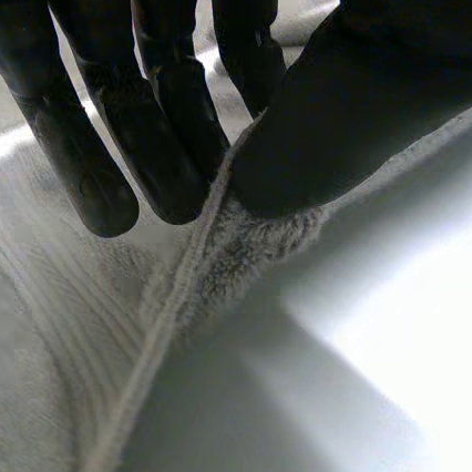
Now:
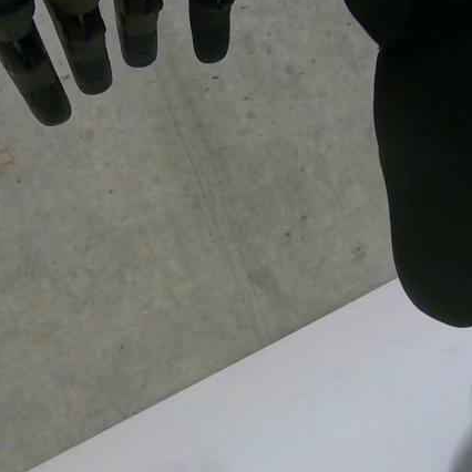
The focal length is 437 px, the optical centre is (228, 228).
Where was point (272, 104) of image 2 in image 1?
out of view
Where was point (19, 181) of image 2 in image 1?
out of view
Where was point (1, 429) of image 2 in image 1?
out of view
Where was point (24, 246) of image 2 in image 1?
out of view
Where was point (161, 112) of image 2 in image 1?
out of view
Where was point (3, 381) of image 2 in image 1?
out of view
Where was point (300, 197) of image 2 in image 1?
out of view
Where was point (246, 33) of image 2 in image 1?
out of view
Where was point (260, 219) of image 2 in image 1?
out of view
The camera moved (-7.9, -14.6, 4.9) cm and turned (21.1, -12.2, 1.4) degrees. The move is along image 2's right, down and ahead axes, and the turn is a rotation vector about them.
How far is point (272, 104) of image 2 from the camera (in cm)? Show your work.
In image 1: out of view, so can't triangulate
Depth by eye ~ 70.2 cm
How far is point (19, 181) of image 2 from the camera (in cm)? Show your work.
In image 1: out of view, so can't triangulate
Depth by eye ~ 59.5 cm
